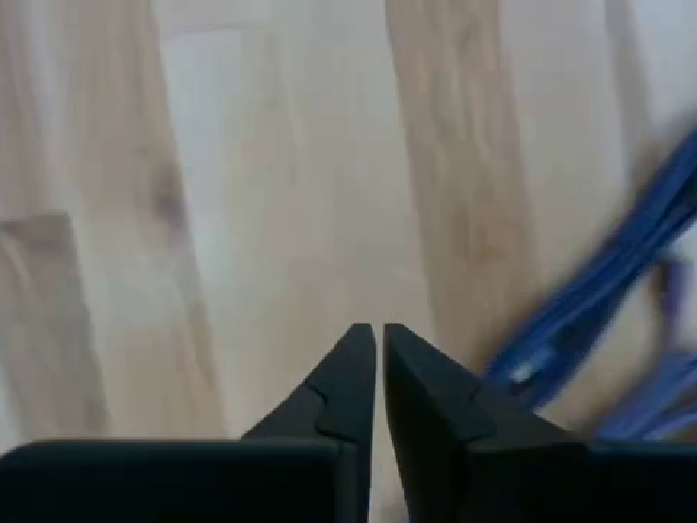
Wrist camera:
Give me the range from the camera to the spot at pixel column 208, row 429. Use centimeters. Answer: About 18.2 cm.
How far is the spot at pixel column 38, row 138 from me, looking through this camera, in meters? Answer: About 0.172 m.
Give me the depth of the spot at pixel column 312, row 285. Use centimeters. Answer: About 18.6 cm.
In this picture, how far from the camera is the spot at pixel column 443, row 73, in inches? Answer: About 7.5 in.
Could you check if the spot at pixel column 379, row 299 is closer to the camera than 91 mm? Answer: No.
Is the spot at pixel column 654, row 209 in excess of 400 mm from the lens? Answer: No.
